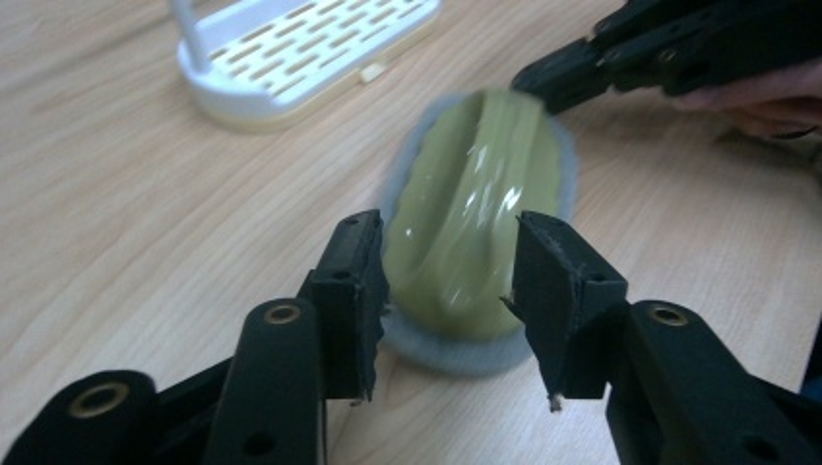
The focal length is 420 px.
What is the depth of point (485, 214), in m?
0.142
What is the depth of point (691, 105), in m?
0.175
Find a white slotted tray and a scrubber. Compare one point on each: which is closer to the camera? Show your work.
White slotted tray: at (272, 55), depth ≈ 22.5 cm
Scrubber: at (487, 161), depth ≈ 15.4 cm
Depths: 15.4 < 22.5
Closer: scrubber
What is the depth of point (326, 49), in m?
0.230
